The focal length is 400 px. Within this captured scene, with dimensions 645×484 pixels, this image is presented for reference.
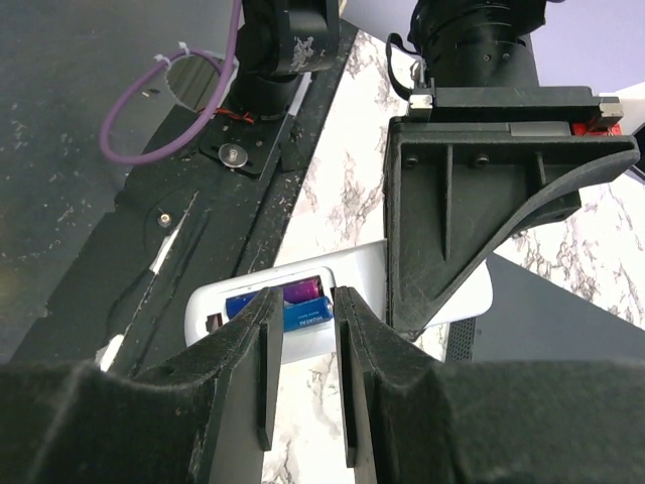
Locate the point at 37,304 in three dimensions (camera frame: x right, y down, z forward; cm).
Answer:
(-22.0, 4.6, 29.9)

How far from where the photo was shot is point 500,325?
395mm

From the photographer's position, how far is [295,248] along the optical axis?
1.317 feet

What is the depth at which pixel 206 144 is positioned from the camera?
1.341 feet

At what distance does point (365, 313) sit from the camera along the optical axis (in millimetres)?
111

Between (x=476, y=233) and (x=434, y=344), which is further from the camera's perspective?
(x=434, y=344)

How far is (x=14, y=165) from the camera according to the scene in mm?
335

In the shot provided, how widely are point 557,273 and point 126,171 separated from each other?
53.3cm

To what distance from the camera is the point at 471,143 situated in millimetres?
162

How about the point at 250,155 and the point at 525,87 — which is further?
the point at 250,155

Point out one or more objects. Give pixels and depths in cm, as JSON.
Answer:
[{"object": "remote control", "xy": [353, 264], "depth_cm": 18.0}]

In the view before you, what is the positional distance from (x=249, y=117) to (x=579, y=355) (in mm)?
440

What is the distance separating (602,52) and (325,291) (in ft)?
2.20

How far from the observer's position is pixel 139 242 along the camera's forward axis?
34.6cm

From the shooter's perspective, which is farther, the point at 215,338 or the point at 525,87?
the point at 525,87

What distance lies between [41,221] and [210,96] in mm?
216

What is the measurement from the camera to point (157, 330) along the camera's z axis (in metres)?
0.32

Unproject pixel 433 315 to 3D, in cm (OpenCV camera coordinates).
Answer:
(4.4, 2.9, 15.9)
